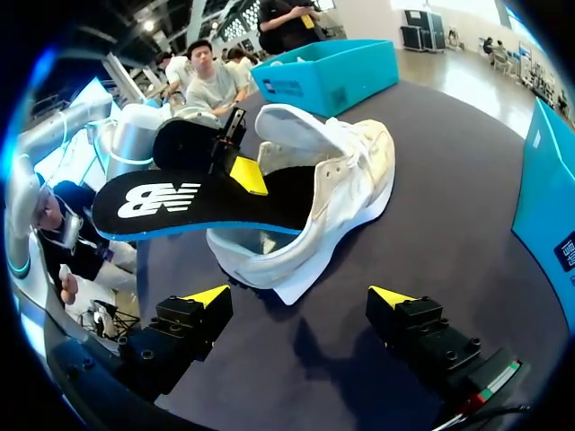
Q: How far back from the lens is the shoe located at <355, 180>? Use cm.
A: About 18.2 cm.
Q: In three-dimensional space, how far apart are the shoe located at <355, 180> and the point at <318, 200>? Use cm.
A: 5.5 cm or so.
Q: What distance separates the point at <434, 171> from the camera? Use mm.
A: 228 mm from the camera.
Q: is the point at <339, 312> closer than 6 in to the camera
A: no
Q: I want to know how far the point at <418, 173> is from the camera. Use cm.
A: Roughly 23.7 cm from the viewpoint.
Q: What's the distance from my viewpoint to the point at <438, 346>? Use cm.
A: Close to 4.2 cm.
